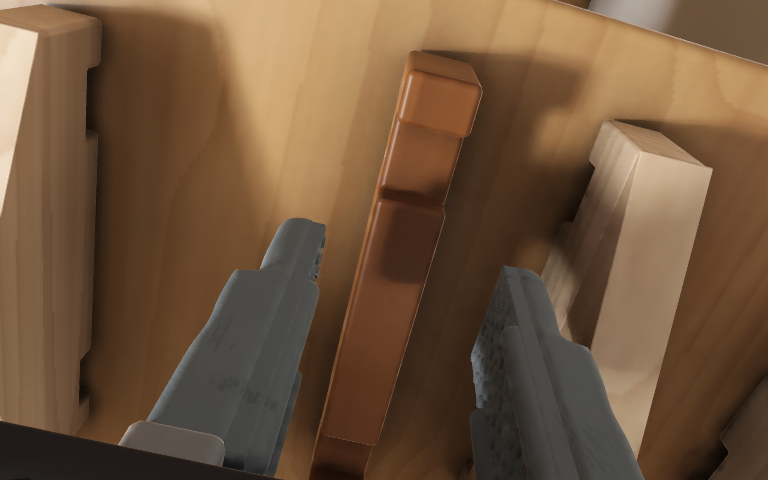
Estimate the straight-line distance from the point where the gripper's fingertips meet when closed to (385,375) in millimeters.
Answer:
50

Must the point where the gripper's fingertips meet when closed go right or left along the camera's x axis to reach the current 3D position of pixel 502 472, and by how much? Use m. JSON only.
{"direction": "right", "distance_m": 0.017}

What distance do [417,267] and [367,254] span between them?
0.049ft

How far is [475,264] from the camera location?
21.4 centimetres

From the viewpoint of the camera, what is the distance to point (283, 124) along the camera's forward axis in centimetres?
19.6

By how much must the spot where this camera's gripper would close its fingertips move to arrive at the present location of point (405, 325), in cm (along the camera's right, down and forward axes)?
(0.2, 1.3, 3.2)

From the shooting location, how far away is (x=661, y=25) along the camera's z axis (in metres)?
0.649

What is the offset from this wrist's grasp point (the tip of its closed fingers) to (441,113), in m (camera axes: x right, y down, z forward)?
(0.010, -0.045, 0.004)

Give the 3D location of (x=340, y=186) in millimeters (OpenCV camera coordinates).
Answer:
(-15, -18, 204)

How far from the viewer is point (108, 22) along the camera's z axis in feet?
0.606

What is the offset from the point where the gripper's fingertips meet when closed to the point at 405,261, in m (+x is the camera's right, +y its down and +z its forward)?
(0.002, -0.007, 0.022)

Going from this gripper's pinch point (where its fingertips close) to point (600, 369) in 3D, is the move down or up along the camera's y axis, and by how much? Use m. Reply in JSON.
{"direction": "down", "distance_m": 0.021}

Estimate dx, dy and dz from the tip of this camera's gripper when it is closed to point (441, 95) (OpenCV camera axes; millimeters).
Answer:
(10, -50, 2)

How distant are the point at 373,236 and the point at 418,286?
0.021 meters

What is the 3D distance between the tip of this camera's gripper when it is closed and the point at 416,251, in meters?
0.023

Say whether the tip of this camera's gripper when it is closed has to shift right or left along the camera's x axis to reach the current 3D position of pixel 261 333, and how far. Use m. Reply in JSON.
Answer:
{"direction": "left", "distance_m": 0.025}

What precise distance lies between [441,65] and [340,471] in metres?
0.146

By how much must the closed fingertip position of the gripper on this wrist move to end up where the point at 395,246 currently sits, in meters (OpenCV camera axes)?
(-0.001, -0.011, 0.020)

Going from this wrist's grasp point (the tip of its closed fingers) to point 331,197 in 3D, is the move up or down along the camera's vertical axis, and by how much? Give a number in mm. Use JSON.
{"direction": "up", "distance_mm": 27}

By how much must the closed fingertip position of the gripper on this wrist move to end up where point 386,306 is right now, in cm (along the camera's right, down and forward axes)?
(-0.4, 0.7, 2.9)
